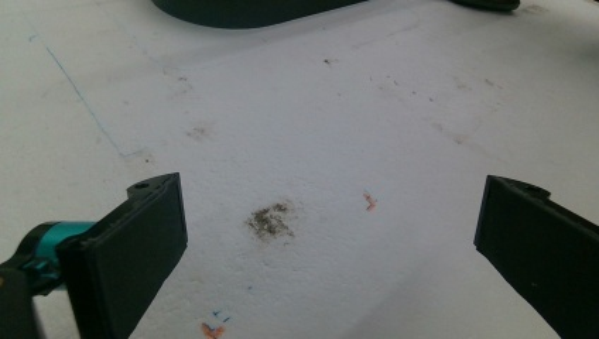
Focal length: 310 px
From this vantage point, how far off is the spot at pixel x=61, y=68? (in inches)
8.2 inches
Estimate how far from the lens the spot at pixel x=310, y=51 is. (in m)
0.265 meters
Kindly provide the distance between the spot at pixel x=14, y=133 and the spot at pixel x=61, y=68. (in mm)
64 millimeters
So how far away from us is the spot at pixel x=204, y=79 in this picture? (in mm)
220 millimeters
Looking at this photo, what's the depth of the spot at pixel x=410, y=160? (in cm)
19.7 centimeters
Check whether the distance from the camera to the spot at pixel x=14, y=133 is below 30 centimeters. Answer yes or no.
yes
